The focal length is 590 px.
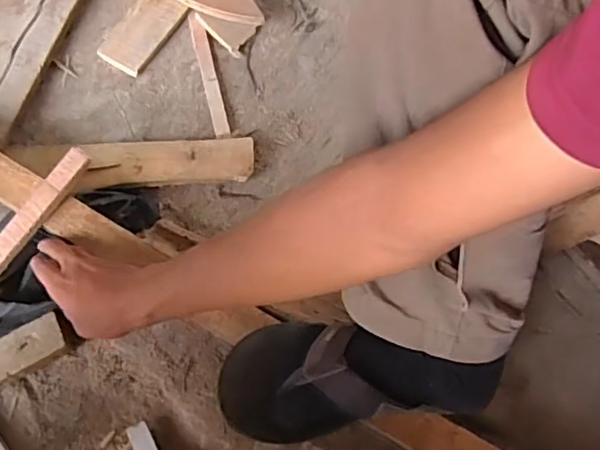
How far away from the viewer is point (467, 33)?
337 mm

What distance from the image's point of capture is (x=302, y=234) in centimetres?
40.2

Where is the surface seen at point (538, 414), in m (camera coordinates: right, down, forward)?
(0.248, 0.200, 0.677)

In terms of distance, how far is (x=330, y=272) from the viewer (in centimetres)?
41.4

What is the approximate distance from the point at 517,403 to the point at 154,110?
0.536 m

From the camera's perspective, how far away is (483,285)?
0.485 metres

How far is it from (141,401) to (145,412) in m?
0.014

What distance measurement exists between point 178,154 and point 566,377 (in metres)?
0.505

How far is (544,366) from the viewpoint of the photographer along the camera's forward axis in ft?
2.329

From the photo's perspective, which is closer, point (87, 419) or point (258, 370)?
point (258, 370)

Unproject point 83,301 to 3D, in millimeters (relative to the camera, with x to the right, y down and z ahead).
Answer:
(-201, 70, 531)

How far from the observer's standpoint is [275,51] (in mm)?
785

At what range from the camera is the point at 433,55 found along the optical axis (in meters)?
0.358

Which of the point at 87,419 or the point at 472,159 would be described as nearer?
the point at 472,159

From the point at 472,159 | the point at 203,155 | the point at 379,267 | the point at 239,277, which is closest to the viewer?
the point at 472,159

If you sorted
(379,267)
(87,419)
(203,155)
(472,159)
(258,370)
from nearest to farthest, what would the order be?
1. (472,159)
2. (379,267)
3. (258,370)
4. (87,419)
5. (203,155)

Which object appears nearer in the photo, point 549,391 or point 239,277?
point 239,277

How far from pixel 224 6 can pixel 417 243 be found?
52.0 cm

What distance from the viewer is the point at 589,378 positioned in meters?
0.714

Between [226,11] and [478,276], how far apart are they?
0.481 metres

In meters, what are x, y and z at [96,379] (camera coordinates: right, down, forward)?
(-0.228, 0.171, 0.645)

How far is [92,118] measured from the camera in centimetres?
72.0

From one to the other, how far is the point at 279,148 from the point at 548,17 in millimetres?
456
